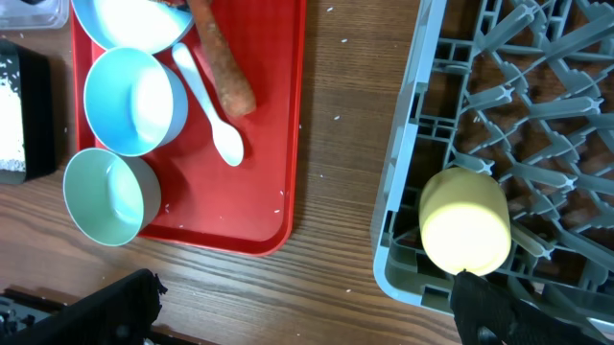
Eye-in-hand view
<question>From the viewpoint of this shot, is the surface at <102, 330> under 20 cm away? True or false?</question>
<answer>True</answer>
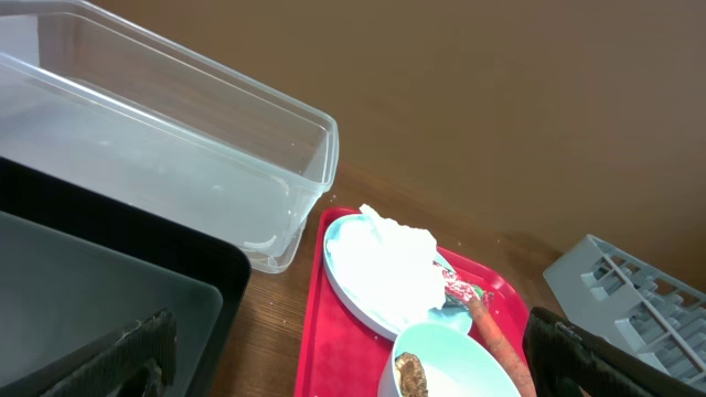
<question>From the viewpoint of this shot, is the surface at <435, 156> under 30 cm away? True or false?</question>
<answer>False</answer>
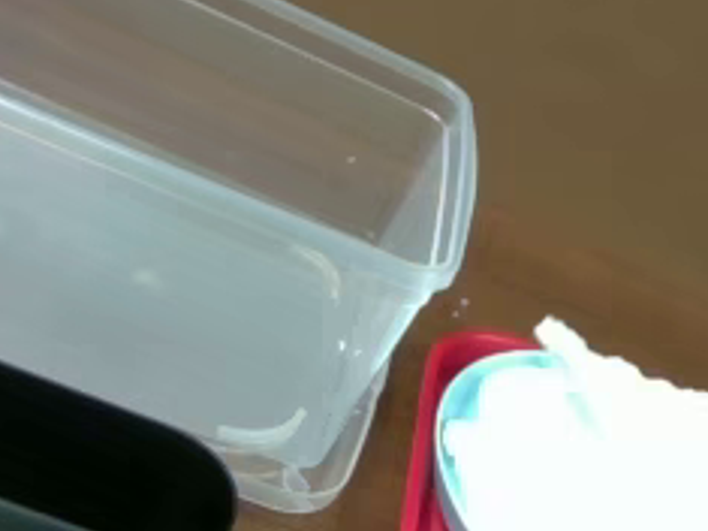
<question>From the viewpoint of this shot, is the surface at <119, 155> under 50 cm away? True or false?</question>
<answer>True</answer>
